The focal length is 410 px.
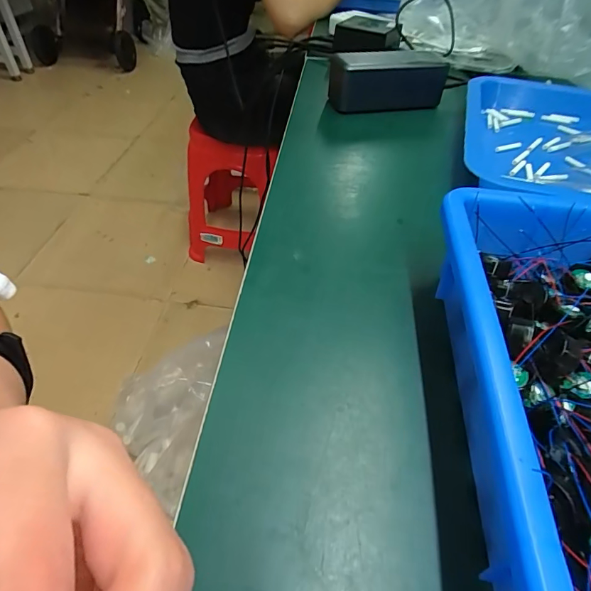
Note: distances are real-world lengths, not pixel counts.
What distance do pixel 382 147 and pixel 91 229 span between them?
4.327 ft

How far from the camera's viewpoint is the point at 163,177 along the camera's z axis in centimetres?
181.5

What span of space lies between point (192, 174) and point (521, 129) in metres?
1.008

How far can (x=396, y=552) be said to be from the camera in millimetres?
168

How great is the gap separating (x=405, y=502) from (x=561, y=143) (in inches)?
16.79

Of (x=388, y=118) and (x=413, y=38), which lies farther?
(x=413, y=38)

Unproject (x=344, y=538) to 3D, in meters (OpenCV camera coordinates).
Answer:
(0.020, 0.101, 0.170)

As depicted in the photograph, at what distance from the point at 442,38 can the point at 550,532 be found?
737mm

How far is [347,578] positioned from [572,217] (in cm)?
23.1

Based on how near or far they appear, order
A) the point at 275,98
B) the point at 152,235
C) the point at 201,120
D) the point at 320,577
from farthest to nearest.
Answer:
the point at 152,235, the point at 201,120, the point at 275,98, the point at 320,577

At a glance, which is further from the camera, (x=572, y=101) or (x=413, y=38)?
(x=413, y=38)

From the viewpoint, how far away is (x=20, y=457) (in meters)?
0.088

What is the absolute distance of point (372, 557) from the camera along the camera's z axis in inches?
6.53

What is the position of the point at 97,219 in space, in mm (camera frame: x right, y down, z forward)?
(-733, -283, 1511)

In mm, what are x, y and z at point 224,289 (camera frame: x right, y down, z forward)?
(-234, -20, 1334)

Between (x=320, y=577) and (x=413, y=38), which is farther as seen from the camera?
(x=413, y=38)

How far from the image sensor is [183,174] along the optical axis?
1.778 meters

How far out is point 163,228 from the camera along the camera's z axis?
1504mm

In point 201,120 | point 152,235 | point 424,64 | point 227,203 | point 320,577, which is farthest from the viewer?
point 227,203

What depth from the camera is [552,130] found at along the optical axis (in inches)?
18.42

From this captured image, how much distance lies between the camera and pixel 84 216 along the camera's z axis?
4.996ft

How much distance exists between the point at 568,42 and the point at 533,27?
0.378 ft

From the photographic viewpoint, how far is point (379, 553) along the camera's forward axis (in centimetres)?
16.7
